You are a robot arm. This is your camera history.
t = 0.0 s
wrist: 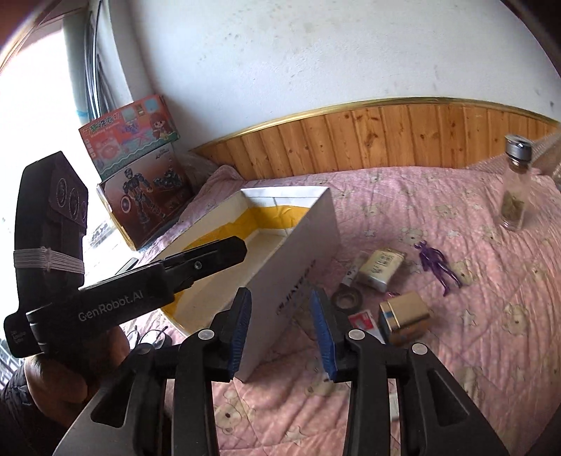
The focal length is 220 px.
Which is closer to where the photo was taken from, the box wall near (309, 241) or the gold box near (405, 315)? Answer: The nearer one is the gold box.
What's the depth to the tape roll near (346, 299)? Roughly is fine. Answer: 0.30 m or so.
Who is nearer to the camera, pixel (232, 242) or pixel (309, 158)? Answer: That's pixel (232, 242).
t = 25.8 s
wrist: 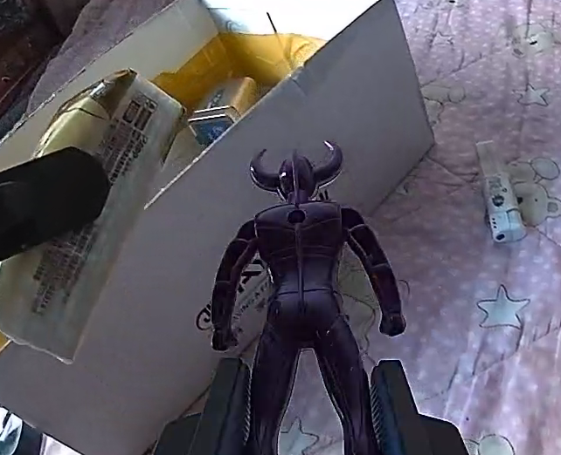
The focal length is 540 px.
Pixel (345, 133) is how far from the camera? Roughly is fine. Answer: Looks like 0.30 m.
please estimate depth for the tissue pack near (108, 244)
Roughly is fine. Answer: Close to 0.13 m.
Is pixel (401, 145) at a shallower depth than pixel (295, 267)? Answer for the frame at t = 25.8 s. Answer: nope
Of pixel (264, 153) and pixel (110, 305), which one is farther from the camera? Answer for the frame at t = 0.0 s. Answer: It would be pixel (264, 153).
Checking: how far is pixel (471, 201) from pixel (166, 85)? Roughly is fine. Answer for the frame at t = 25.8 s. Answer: Around 0.28 m, point to point.
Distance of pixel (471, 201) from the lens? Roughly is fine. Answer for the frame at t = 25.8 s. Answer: Somewhere near 0.32 m.
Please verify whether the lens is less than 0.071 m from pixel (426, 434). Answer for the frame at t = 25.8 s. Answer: nope
